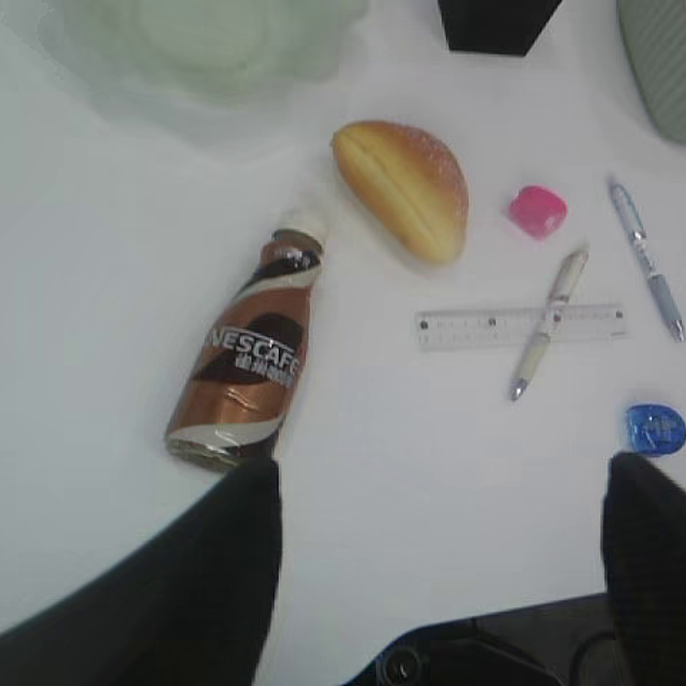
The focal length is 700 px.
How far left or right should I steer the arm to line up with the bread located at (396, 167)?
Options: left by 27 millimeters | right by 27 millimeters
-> left by 27 millimeters
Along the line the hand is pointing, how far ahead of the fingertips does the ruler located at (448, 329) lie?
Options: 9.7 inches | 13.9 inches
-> 13.9 inches
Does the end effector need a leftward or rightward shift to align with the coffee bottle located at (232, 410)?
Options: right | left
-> left
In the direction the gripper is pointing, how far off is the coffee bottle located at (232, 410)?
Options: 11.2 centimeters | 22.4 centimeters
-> 22.4 centimeters
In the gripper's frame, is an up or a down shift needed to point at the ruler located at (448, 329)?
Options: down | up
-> down
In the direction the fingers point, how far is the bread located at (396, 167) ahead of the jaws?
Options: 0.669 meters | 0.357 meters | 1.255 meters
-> 0.357 meters
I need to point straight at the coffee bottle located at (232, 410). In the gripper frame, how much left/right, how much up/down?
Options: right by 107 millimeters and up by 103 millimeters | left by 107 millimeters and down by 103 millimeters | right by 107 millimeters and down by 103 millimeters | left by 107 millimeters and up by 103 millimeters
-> left by 107 millimeters and down by 103 millimeters
